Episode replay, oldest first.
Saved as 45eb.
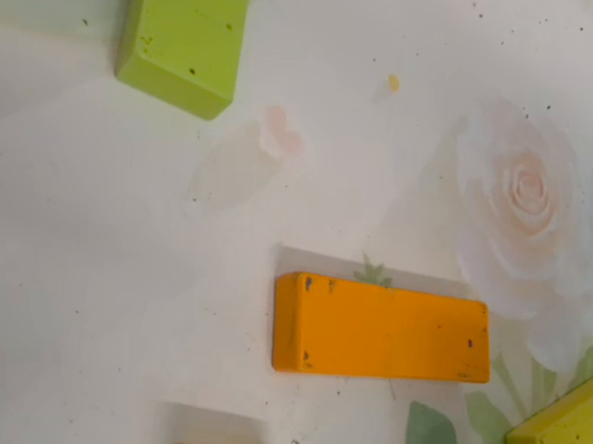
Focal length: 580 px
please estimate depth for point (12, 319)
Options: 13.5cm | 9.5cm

13.5cm

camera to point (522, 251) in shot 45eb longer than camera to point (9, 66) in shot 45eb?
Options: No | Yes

Yes

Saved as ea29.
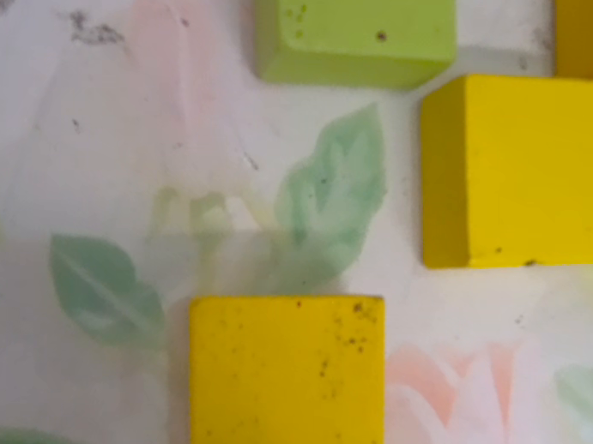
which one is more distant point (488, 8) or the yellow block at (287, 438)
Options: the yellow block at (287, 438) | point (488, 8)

point (488, 8)

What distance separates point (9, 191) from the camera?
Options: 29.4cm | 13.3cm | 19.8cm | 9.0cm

9.0cm

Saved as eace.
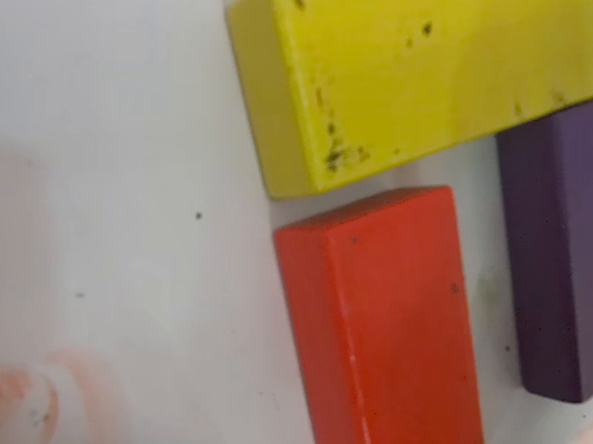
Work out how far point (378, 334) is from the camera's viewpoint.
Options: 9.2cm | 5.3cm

9.2cm

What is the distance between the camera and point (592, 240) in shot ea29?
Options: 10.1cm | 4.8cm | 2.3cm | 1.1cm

10.1cm

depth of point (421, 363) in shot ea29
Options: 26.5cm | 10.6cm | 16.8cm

10.6cm

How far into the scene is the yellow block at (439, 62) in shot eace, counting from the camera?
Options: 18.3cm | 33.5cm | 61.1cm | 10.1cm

10.1cm

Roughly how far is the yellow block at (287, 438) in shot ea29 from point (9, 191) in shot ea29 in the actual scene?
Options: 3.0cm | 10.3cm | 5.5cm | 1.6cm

5.5cm

